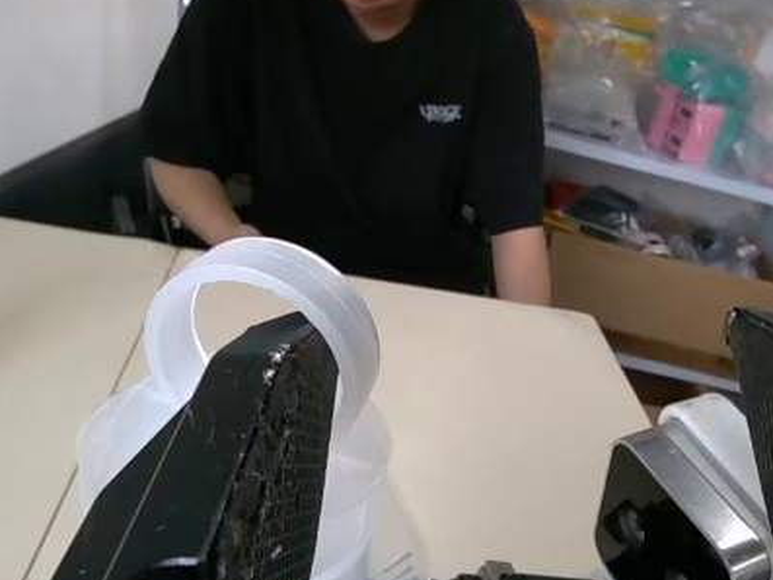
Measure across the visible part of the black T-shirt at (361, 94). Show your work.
Real span: about 48.6 cm
Edge pixels: (186, 11), (539, 179)
Apparent span = sqrt((539 - 186)^2 + (179 - 11)^2) = 391 px
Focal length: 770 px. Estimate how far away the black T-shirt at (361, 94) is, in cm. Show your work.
Distance = focal length * real span / apparent span = 770 * 48.6 / 391 = 95.7 cm
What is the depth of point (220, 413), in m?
0.071
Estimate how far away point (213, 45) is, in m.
0.926
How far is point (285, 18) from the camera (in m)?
0.910
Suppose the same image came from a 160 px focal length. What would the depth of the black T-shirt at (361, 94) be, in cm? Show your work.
Distance = focal length * real span / apparent span = 160 * 48.6 / 391 = 19.9 cm
